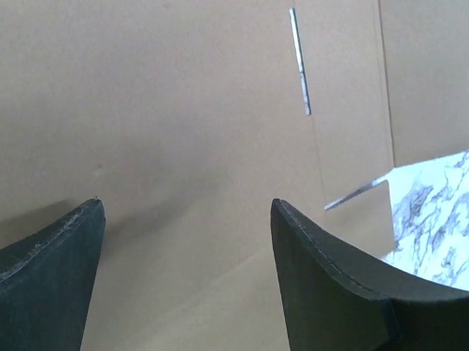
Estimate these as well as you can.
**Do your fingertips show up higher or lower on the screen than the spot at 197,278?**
In the picture, the fingertips appear higher than the spot at 197,278.

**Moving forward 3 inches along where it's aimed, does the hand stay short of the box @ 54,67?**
nope

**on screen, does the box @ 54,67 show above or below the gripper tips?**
In the image, the box @ 54,67 is above the gripper tips.

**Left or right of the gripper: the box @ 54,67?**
Left, I think.

